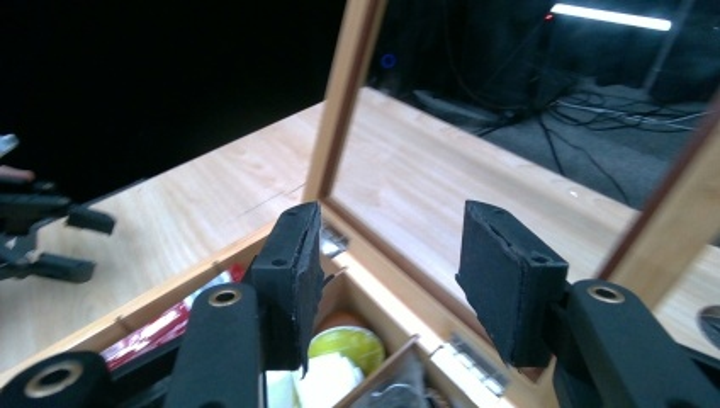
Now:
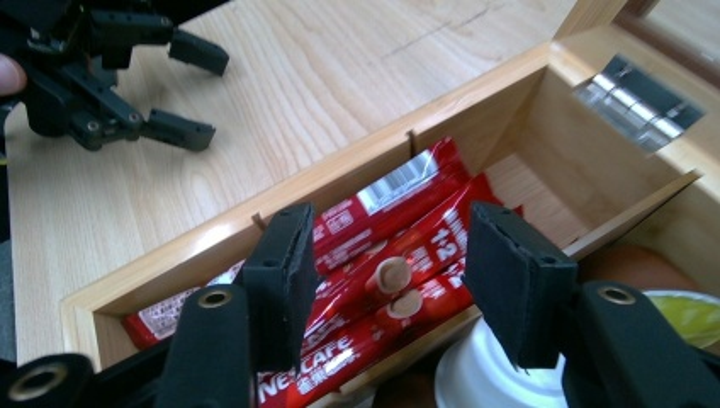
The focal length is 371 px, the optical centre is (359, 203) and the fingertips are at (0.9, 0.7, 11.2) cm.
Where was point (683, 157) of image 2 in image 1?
[344, 260]
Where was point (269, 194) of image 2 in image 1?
[133, 302]
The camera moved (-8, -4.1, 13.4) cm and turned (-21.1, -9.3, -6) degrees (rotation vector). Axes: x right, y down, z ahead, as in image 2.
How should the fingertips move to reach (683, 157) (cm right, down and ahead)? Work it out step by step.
Match in image 1: (344, 260)
Lens distortion: small
Corrected for the turn = (344, 260) rotated by (21.1, 9.3, 6) degrees = (407, 123)
Shift in x = 407 − 683 = -276 px
Pixels from centre = 407 − 359 = 48 px
Depth = (focal length × move right − pixels from centre × move ahead) / shift = (371 × (-8) − 48 × 13.4) / (-276) = (-2968 − 643.2) / (-276) = -3611.2 / (-276) = 13.1 cm
Right of the camera ≈ 11.6 cm
Down from the camera ≈ -1.7 cm
Offset = (right, down, depth) − fingertips = (11.6, -1.7, 13.1) − (0.9, 0.7, 11.2) = (10.7, -2.4, 1.9) cm
If I closed now, would that point be between the fingertips? no
